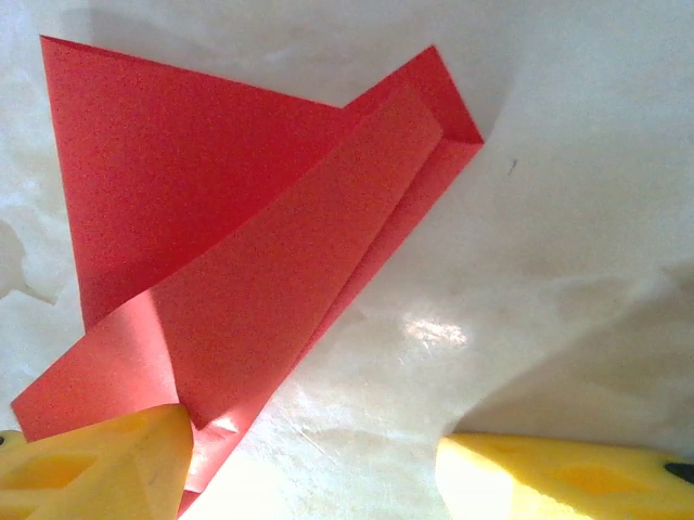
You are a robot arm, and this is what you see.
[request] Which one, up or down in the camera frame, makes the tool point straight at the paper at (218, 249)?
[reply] That's a move up.
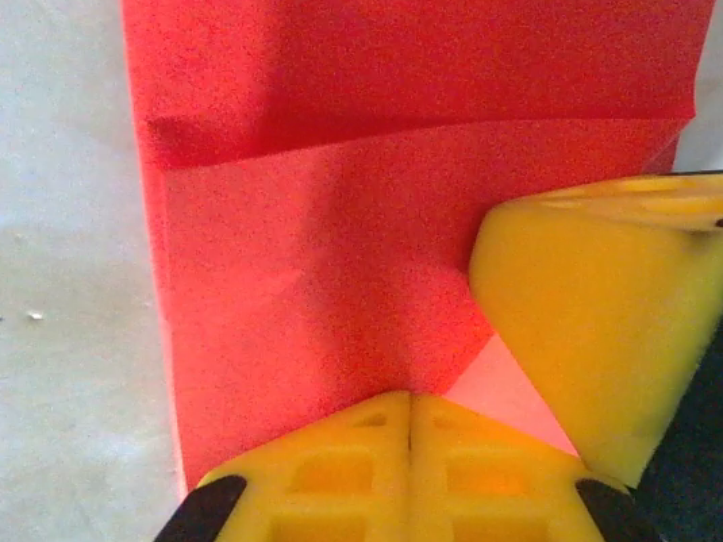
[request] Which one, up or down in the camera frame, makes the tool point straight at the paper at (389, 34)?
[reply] That's a move up.
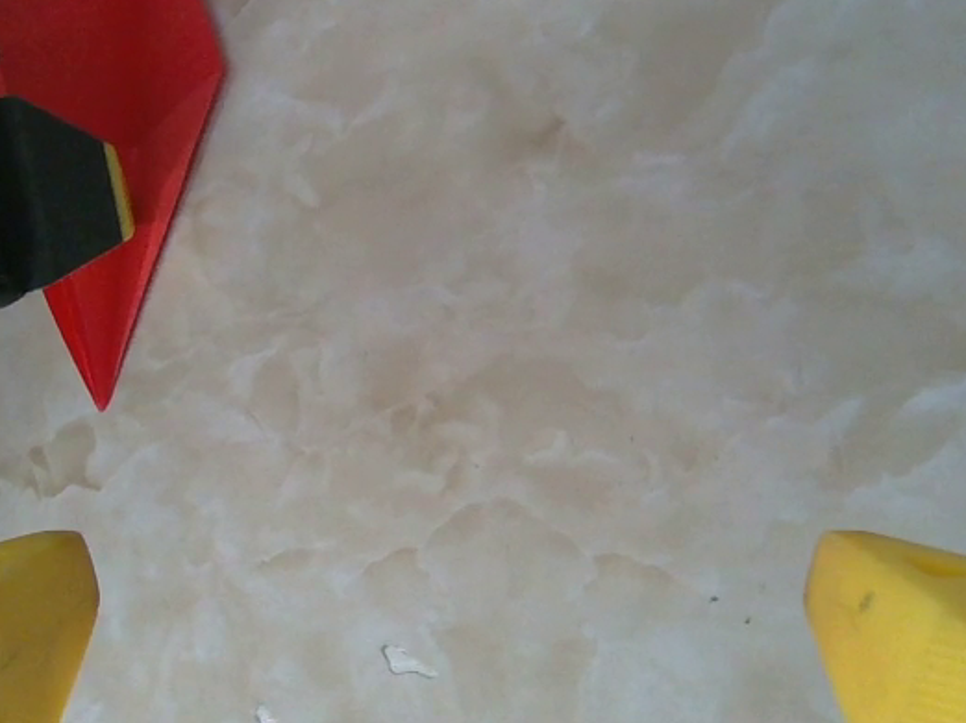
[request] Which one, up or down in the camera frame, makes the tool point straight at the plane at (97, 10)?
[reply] That's a move up.
